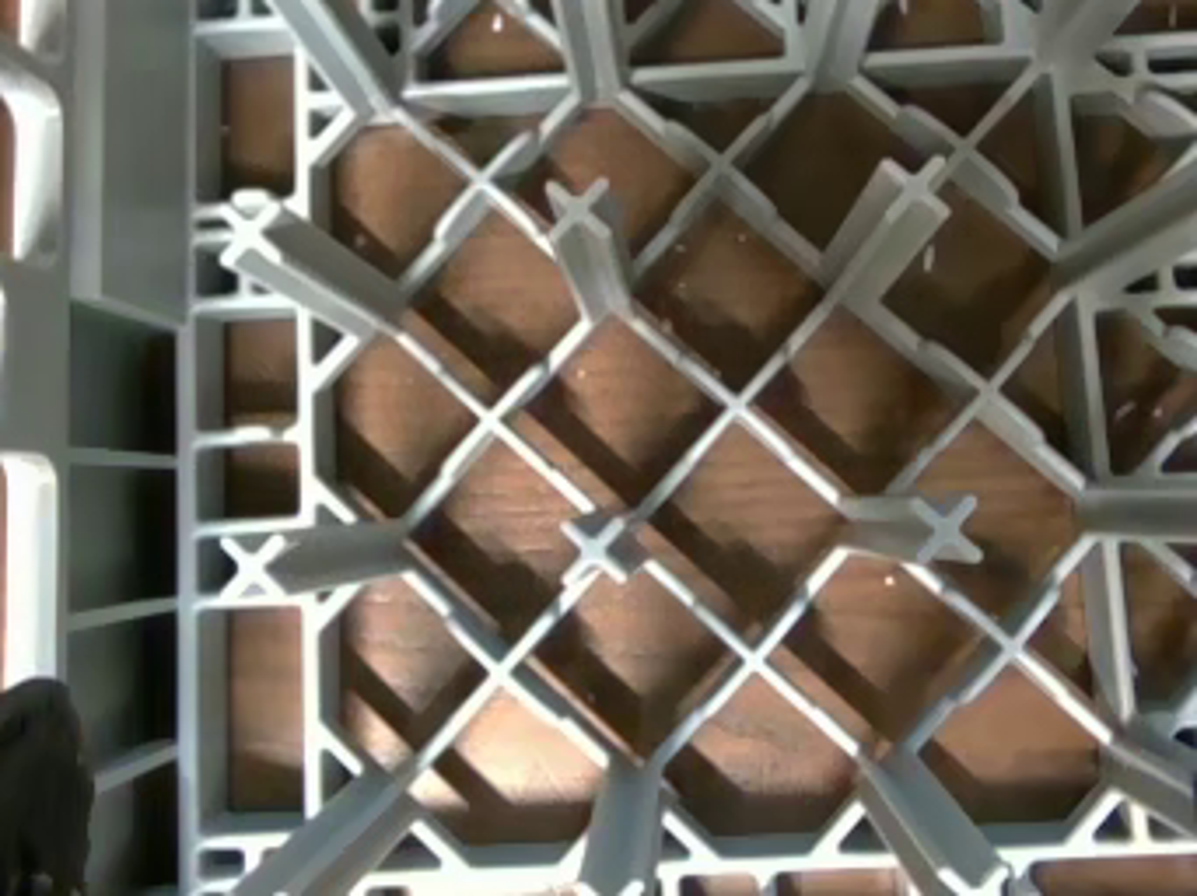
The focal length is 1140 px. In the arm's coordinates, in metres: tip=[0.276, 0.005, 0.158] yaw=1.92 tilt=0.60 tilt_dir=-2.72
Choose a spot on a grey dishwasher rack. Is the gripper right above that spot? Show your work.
Grey dishwasher rack: at (673, 400)
Where the gripper would land: (665, 637)
Offset right in the image ≈ 0.001 m
Offset up in the image ≈ 0.053 m
Image right, in the arm's axes = (cos(yaw), sin(yaw)) = (cos(1.92), sin(1.92)) = (-0.342, 0.940)
Image up, in the arm's axes = (-sin(yaw), cos(yaw)) = (-0.940, -0.342)
Move = offset right * image right + offset up * image up = 0.001 * (-0.342, 0.940) + 0.053 * (-0.940, -0.342) = (-0.050, -0.017) m
New position = tip + move = (0.276, 0.005) + (-0.050, -0.017) = (0.226, -0.012) m
Distance to move = sqrt((-0.050)^2 + (-0.017)^2) = 0.053 m
Lined up (within 0.02 m)? 0.053 >= 0.02, so no
